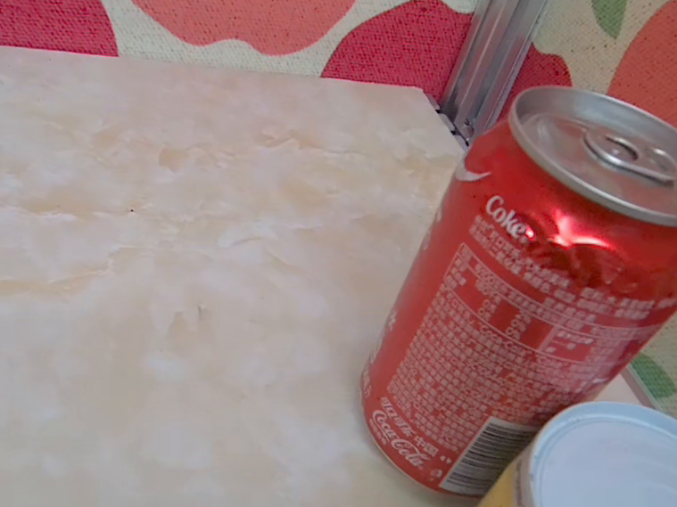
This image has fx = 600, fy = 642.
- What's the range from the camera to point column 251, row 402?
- I'd say 22 cm.
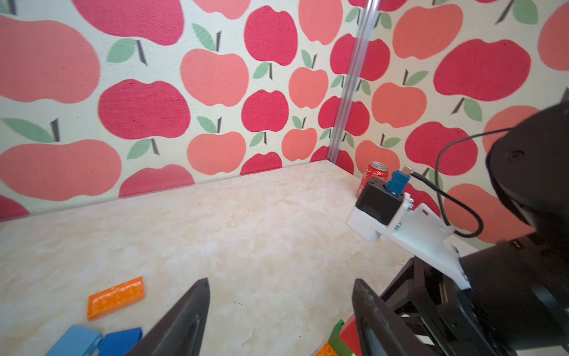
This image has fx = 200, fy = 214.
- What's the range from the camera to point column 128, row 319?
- I'd say 28 cm.
